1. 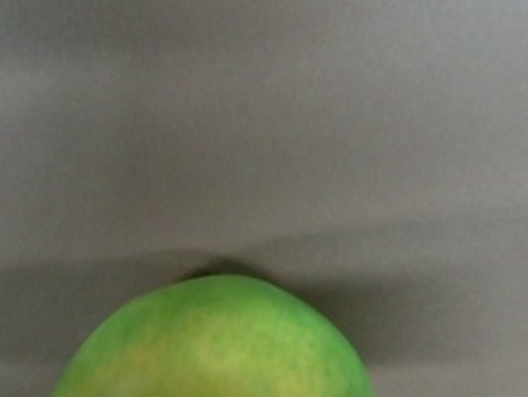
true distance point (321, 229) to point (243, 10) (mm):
62
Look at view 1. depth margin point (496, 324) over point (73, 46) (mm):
28
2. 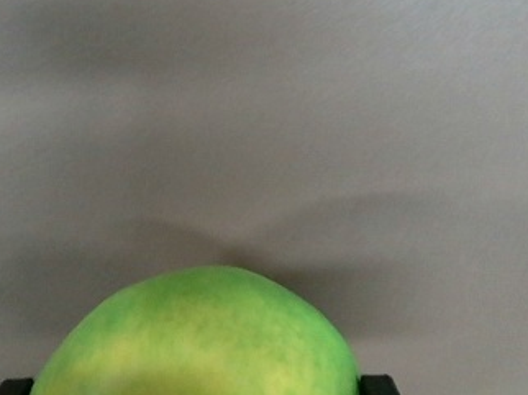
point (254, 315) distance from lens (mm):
139
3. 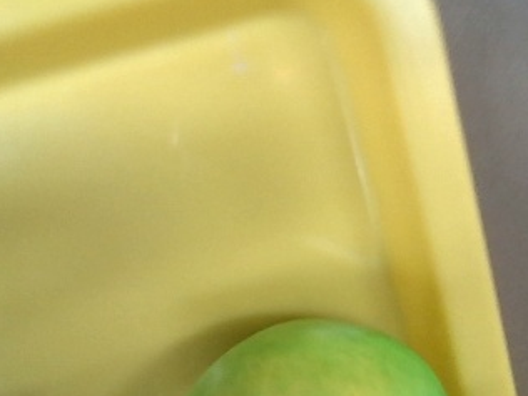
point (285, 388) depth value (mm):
148
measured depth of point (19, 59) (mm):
165
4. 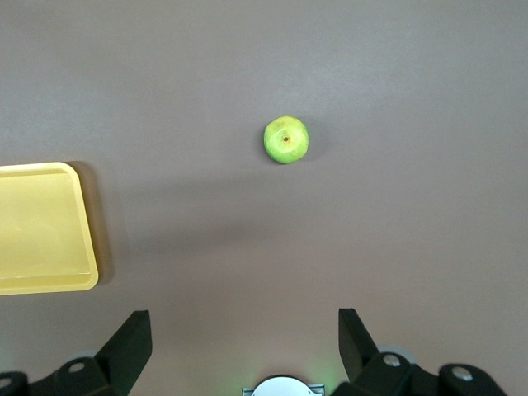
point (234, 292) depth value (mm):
667
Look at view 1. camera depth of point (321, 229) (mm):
186
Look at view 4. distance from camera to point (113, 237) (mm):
650
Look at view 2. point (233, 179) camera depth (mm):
197
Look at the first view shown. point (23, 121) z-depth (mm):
176
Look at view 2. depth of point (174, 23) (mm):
181
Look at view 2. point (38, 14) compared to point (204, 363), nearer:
point (204, 363)
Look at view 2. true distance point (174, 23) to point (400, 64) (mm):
67
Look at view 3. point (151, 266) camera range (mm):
189
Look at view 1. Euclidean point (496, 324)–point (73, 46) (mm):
138
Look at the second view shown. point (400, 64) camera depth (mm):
185
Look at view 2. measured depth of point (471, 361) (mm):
219
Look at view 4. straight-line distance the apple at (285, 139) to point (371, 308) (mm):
402
